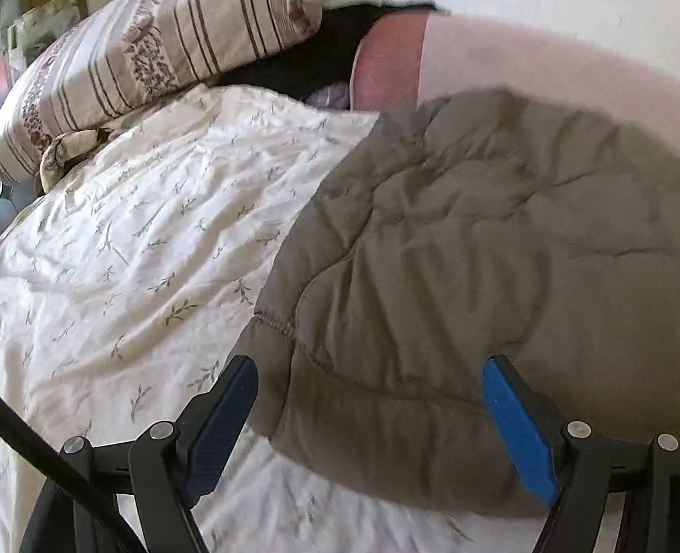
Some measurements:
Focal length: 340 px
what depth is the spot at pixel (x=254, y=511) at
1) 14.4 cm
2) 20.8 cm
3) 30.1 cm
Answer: 1
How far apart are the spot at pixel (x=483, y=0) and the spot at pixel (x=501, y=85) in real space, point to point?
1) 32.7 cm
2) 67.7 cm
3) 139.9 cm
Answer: 1
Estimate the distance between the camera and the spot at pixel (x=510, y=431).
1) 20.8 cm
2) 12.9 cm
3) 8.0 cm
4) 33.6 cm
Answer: 3
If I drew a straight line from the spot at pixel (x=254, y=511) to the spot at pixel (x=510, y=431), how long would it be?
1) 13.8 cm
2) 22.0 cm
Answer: 1
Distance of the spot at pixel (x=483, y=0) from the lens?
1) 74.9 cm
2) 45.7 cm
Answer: 2
